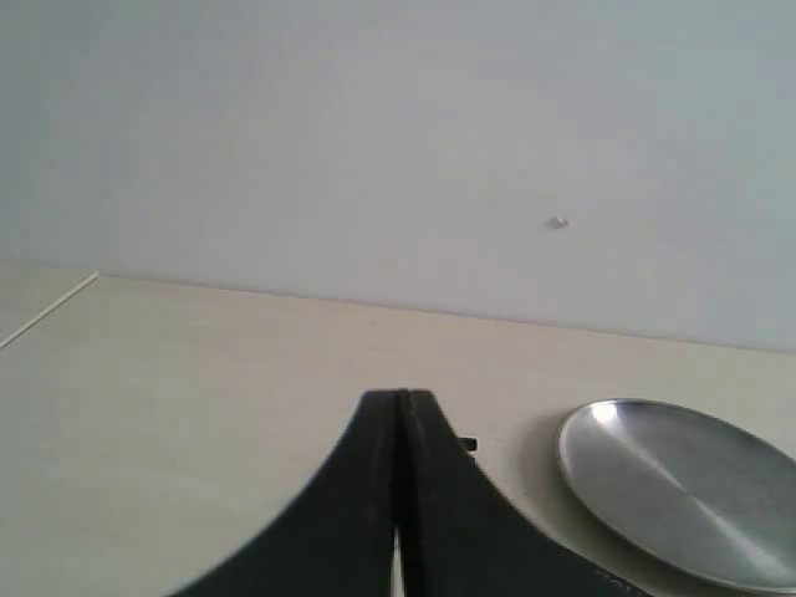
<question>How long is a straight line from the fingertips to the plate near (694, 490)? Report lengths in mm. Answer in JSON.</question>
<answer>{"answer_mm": 429}</answer>
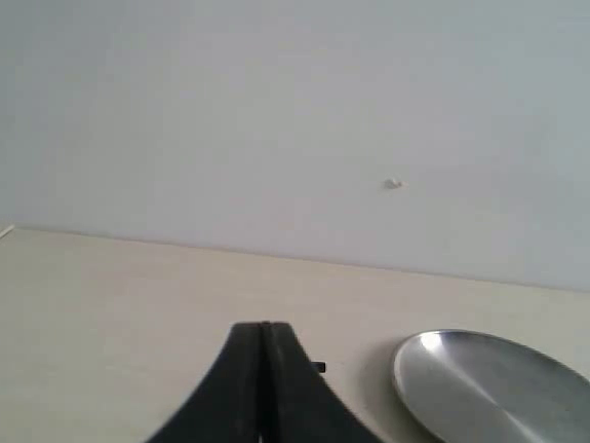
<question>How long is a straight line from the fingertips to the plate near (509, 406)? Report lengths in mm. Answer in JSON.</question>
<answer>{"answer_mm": 430}</answer>
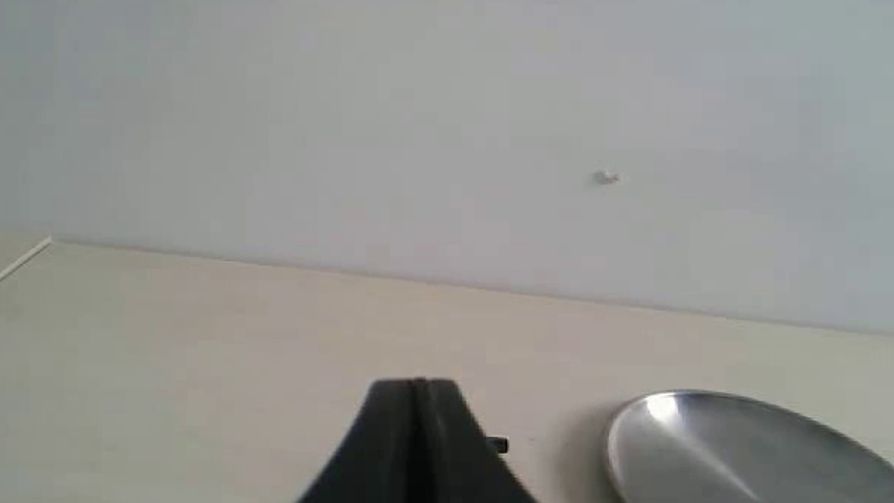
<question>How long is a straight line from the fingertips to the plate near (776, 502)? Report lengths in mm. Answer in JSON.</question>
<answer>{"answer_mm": 430}</answer>
